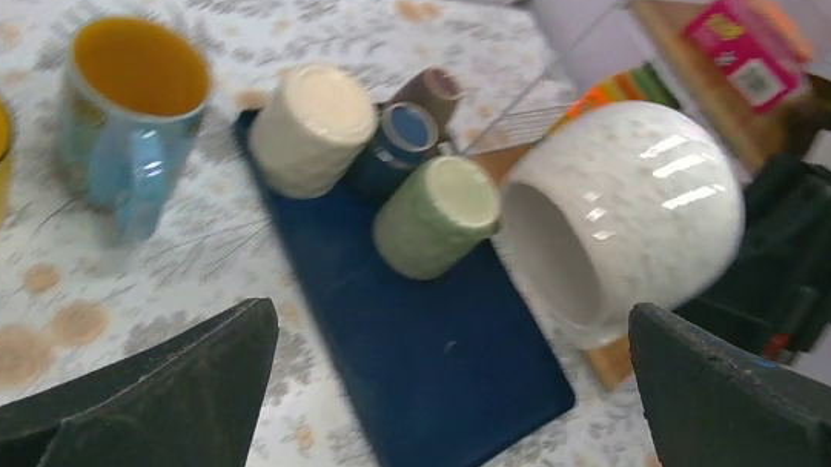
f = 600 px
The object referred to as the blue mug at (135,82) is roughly 0.132 meters long.
